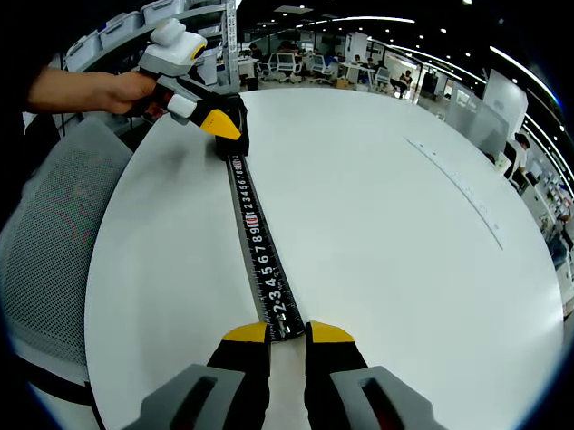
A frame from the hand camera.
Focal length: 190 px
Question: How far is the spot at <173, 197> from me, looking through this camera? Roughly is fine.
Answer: Its depth is about 8 inches.

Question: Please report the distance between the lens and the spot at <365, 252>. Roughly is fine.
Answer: About 6 inches from the camera.

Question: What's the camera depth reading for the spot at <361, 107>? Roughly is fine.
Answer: It's about 18 inches away.

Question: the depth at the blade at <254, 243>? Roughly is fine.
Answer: Roughly 6 inches.

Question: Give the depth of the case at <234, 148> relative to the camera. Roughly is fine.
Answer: Roughly 9 inches.

